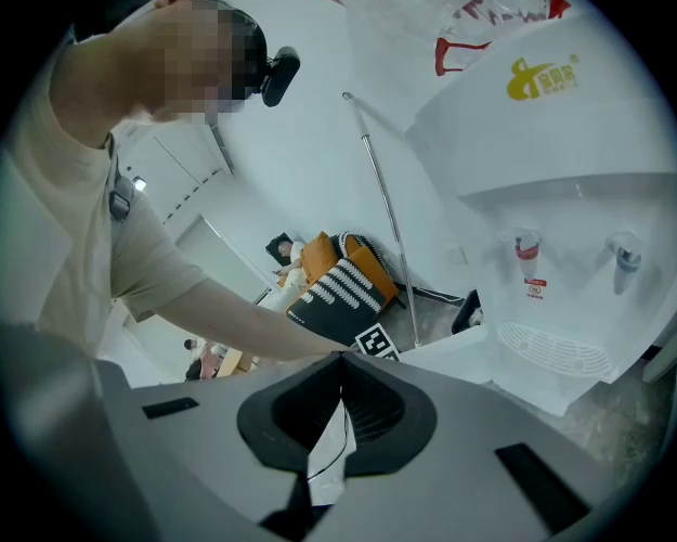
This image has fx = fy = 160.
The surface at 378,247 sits 1008 mm from the camera.
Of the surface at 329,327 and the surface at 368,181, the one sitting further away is the surface at 329,327.
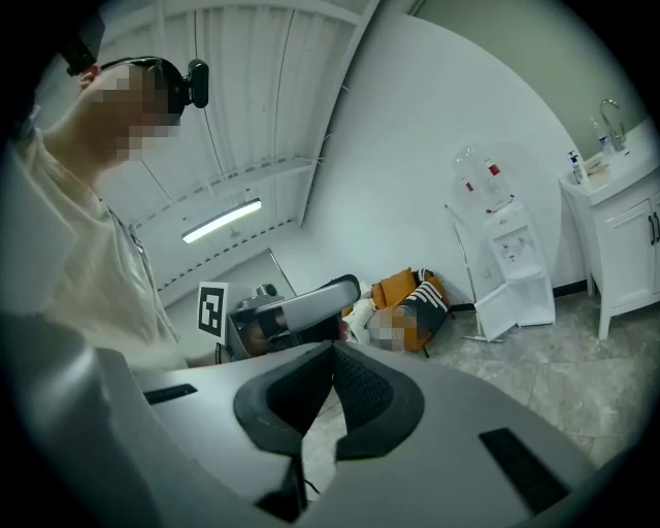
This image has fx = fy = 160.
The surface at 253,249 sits 3503 mm from the camera.
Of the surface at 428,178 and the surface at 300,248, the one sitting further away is the surface at 300,248.
